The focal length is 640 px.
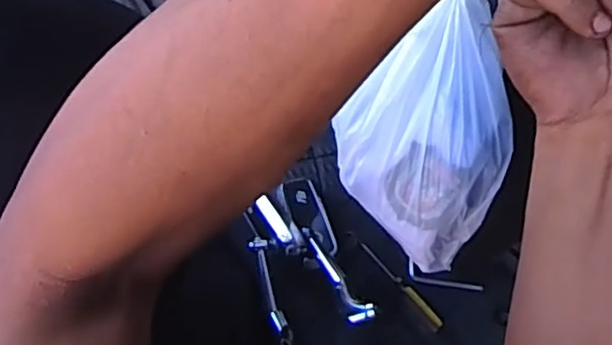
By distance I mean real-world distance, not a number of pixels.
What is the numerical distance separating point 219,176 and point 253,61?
0.046 metres

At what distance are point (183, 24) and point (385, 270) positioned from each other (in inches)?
18.73

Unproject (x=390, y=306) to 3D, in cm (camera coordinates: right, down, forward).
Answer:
(8.5, 13.4, 63.9)

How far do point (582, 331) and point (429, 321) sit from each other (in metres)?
0.325

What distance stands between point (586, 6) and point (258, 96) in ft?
0.478

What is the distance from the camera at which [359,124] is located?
498mm

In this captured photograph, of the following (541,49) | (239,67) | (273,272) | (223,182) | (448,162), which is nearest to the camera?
(239,67)

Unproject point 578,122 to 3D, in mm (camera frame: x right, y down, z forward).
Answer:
(125, -23, 287)

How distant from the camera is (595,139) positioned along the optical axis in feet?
0.948

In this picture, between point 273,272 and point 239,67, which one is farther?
point 273,272

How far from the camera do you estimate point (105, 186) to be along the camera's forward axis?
0.739 feet

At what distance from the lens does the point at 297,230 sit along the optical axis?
25.28 inches

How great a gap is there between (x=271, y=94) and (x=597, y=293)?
19.7 cm

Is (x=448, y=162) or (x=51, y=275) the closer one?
(x=51, y=275)

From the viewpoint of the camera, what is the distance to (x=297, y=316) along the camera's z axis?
0.622 metres

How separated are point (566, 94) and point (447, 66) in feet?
0.521

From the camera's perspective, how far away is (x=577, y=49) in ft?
0.906

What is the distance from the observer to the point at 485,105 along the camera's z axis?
44.4 centimetres

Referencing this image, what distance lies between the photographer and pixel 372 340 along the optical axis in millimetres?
626

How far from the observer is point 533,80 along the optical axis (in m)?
0.288

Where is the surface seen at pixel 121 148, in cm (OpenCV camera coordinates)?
(-6.3, -0.8, 22.1)

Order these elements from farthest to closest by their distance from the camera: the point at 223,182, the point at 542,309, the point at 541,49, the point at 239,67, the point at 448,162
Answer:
1. the point at 448,162
2. the point at 542,309
3. the point at 541,49
4. the point at 223,182
5. the point at 239,67

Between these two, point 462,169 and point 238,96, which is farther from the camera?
point 462,169
